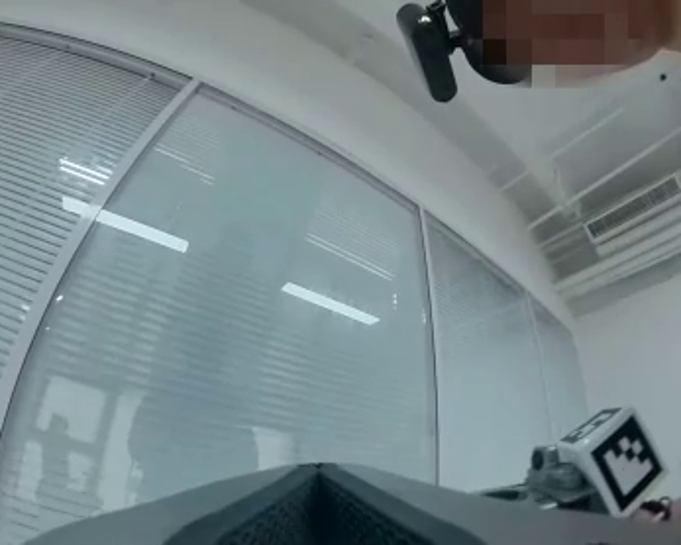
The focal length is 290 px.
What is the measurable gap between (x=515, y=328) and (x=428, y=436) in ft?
3.37

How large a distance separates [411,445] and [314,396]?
1.167 ft

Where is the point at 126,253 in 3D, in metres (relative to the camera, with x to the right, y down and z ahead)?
(-0.477, -0.055, 0.572)

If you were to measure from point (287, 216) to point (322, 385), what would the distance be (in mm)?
519

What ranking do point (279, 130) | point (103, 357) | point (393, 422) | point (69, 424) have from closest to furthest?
point (69, 424) < point (103, 357) < point (393, 422) < point (279, 130)

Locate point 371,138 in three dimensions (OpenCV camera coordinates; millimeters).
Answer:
(171, -711, 1530)

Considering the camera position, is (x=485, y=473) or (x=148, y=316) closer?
(x=148, y=316)

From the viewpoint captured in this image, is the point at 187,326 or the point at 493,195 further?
the point at 493,195

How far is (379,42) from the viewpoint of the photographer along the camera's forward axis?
1770 millimetres

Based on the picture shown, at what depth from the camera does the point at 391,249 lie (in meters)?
1.15

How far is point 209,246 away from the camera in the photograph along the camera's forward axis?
70.9 centimetres

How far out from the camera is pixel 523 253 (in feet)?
7.29

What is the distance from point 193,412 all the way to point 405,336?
0.70m

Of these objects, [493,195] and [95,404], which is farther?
[493,195]

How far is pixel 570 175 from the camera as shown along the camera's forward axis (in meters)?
2.26

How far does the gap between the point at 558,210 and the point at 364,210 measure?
238.7cm

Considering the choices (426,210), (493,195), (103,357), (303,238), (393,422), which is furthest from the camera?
(493,195)

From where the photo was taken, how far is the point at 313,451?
608 millimetres

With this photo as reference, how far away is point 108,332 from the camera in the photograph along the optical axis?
0.48m

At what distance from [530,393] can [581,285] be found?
5.328 ft

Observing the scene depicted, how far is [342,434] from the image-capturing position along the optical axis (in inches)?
26.53

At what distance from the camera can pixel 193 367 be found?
0.55 m

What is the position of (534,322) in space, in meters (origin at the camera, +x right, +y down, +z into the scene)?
(1.296, 0.299, 1.788)
